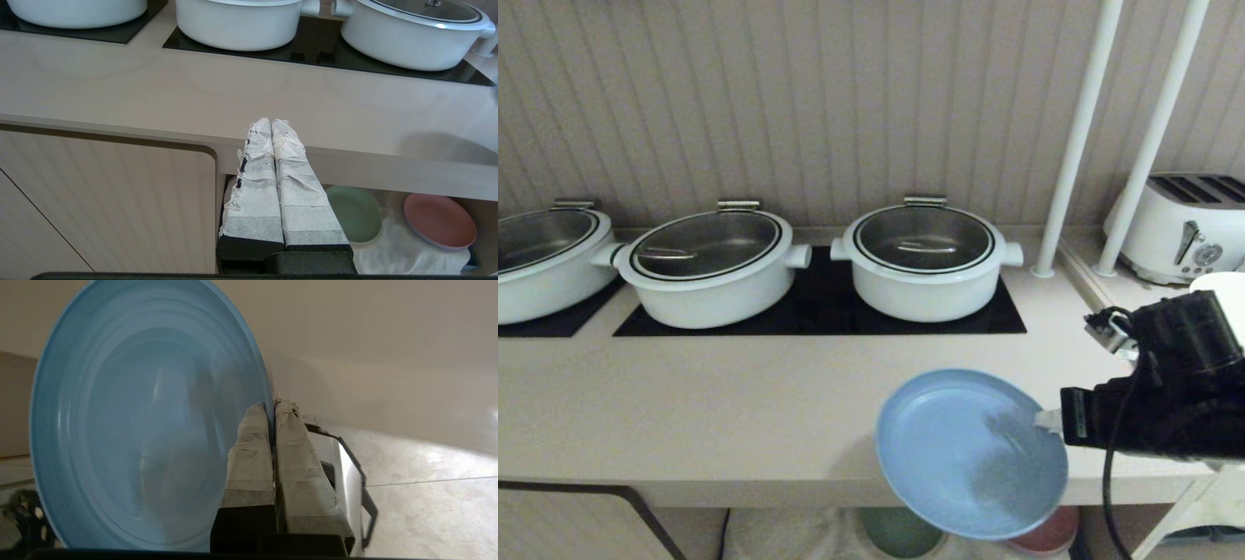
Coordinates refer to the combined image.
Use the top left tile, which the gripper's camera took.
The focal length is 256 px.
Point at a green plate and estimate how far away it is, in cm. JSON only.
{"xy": [356, 214], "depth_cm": 80.5}
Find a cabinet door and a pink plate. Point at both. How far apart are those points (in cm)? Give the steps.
Cabinet door: pixel (104, 202), depth ≈ 52.3 cm
Pink plate: pixel (440, 219), depth ≈ 80.8 cm
Gap in the image plane ≈ 91.1 cm
Depth gap = 80.8 − 52.3 = 28.5 cm
Total distance = √(gap in the image plane² + depth gap²) = √(91.1² + 28.5²) = 95.5 cm
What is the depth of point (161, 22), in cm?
68.6
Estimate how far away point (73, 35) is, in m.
0.577
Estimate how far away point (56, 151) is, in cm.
42.3
